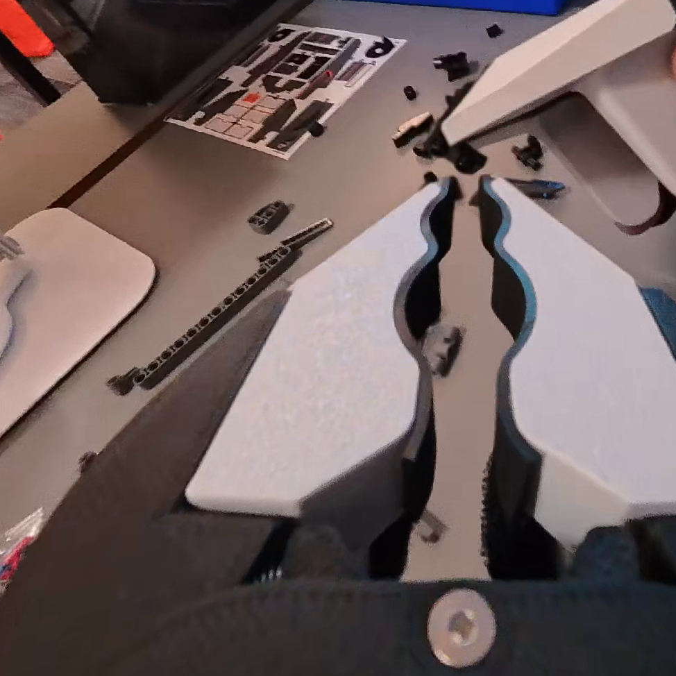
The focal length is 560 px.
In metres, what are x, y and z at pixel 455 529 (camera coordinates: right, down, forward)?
(0.049, 0.071, 0.224)

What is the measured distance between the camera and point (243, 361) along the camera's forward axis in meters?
0.088

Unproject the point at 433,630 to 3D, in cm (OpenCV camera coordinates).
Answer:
(1.0, 2.5, 5.5)

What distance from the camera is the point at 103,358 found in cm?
35.8

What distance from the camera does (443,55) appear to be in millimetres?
387

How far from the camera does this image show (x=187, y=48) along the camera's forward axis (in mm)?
514

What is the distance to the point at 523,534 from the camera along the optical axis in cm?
20.8

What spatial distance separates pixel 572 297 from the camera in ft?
0.283

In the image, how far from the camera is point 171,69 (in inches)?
20.23

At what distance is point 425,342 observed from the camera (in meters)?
0.268

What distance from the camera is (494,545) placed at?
0.213 m
